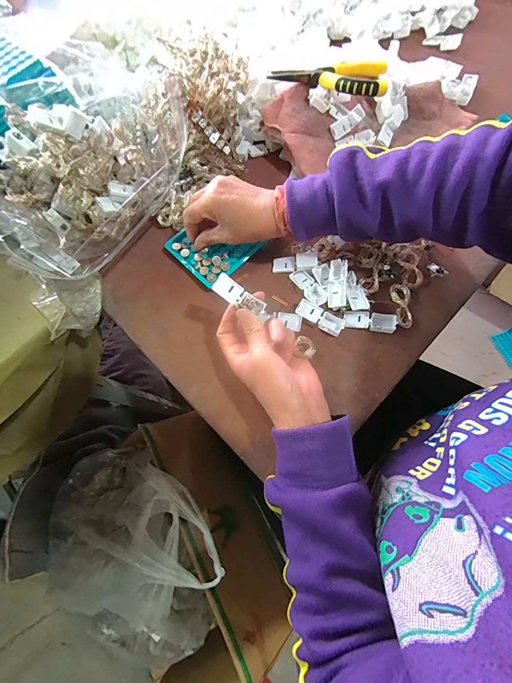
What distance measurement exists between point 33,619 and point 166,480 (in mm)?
370

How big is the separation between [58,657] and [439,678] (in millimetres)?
664

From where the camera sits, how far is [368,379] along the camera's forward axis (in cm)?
32.0

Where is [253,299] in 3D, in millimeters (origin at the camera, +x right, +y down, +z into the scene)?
(-2, -42, 293)

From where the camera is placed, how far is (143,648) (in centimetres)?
54.1

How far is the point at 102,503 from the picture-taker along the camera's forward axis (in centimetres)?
56.5

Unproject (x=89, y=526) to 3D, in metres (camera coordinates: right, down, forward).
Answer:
(-0.299, 0.333, 0.537)

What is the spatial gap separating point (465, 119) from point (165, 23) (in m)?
0.488

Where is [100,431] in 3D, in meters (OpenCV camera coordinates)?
(-0.379, 0.217, 0.723)

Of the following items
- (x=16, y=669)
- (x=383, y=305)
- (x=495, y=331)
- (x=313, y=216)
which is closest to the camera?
(x=313, y=216)

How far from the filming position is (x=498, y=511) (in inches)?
6.94

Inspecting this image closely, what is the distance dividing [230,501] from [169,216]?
50.7 cm

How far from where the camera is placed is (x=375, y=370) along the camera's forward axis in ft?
1.052

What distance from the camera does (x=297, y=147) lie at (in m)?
0.395

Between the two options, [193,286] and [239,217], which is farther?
[193,286]

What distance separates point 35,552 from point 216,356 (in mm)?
617

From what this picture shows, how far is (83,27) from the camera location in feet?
1.570

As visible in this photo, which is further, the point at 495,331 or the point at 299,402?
the point at 495,331

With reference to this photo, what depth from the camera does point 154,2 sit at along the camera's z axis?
1.583 feet

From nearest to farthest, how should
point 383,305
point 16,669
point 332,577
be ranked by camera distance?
1. point 332,577
2. point 383,305
3. point 16,669

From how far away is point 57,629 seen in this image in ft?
1.769

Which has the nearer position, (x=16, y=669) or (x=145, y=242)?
(x=145, y=242)

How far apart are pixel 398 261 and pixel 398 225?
76 millimetres
